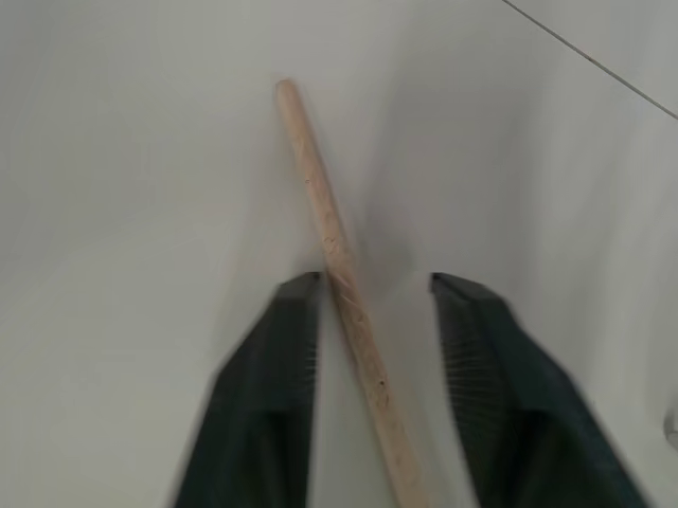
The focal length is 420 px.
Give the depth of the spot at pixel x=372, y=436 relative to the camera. I'd say 10.0 cm.
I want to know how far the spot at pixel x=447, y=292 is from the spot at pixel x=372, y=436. Just about 3.9 cm.
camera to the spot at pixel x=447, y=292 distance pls Approximately 9.9 cm.
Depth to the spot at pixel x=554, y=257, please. Estimated at 12.2 cm.
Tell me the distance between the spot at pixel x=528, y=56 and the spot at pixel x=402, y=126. I get 5.1 cm.
